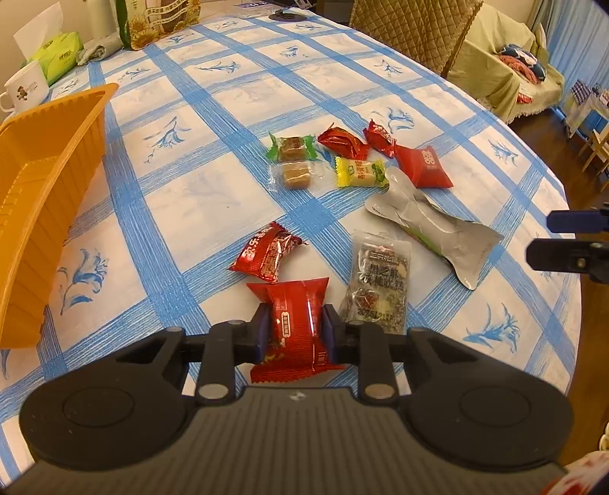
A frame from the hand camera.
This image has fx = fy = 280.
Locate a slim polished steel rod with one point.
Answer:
The camera can't see the slim polished steel rod from here.
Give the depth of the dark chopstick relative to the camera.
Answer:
I can't tell, because I don't see any dark chopstick.
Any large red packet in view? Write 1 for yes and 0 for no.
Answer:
1
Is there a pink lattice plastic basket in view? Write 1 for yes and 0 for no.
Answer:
0
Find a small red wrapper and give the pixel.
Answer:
(267, 255)
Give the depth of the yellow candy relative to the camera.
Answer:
0.227 m
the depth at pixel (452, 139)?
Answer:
0.291 m
